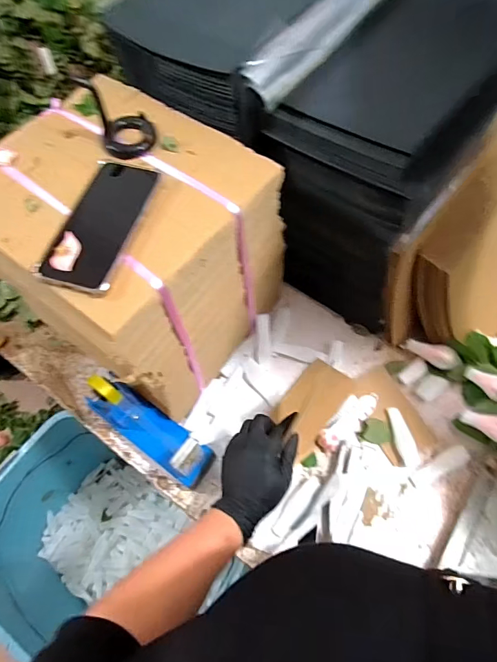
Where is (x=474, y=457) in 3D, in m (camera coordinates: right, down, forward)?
(0.321, 0.179, 0.583)

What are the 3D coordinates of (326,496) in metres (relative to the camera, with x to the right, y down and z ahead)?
(0.108, 0.229, 0.567)

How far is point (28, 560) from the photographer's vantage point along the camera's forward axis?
121.3 centimetres

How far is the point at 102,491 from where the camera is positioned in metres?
1.343

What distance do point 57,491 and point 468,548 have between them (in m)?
1.175

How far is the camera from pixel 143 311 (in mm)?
402

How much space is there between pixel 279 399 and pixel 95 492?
97.9 centimetres

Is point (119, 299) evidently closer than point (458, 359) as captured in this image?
Yes

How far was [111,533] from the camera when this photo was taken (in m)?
1.260

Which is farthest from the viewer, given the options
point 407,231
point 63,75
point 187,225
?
point 63,75

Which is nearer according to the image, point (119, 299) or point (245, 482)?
point (119, 299)

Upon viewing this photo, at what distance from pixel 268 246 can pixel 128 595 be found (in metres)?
0.427

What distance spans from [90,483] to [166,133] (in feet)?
4.001

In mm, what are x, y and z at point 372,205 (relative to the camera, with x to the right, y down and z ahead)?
(158, -161, 525)

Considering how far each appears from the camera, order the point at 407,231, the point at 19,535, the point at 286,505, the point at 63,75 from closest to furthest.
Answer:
the point at 407,231, the point at 286,505, the point at 63,75, the point at 19,535

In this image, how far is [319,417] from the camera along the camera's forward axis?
631mm

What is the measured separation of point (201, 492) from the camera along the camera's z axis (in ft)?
1.907

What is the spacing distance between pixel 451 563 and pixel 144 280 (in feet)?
1.676

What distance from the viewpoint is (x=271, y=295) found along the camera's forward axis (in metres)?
0.686

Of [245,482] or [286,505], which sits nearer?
[245,482]

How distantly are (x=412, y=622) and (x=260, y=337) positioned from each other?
0.471 m

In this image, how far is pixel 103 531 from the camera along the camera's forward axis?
125.5cm

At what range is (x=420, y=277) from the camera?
580mm
